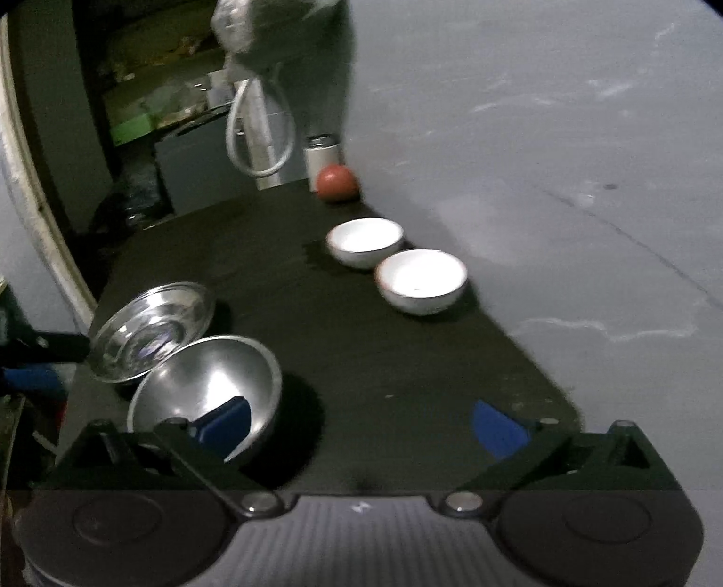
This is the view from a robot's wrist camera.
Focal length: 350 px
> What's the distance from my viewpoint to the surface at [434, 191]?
That's 38.2 cm.
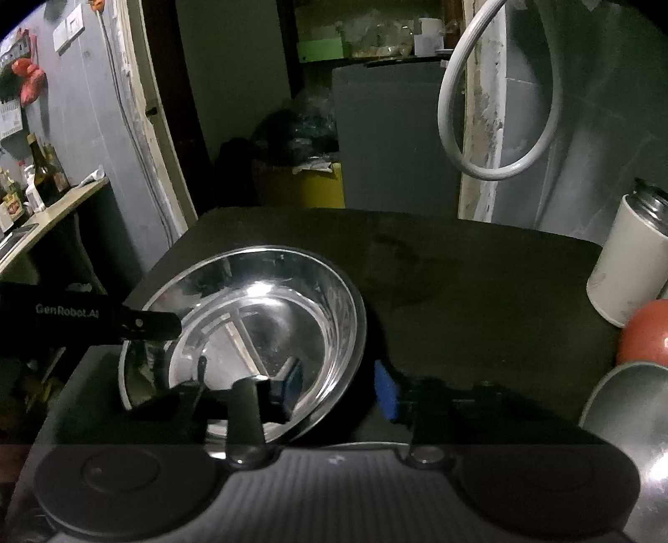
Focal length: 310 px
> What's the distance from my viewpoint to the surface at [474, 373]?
That's 17.5 cm.
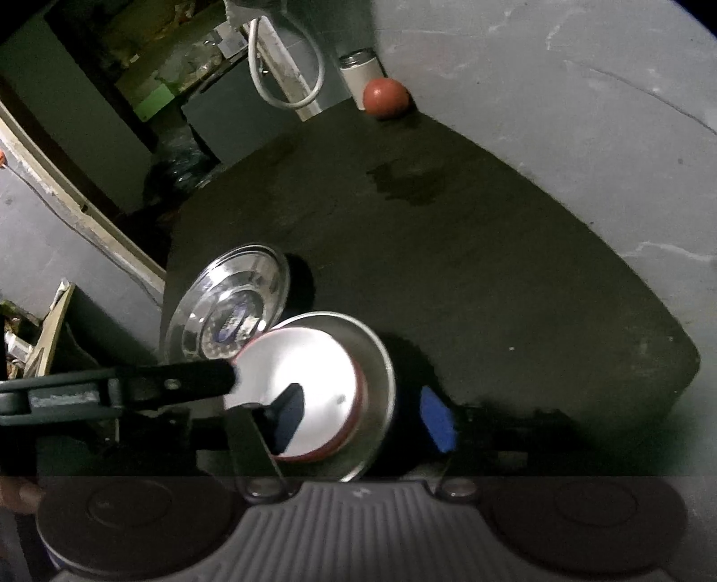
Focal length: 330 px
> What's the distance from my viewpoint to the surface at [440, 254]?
That's 29.1 cm.
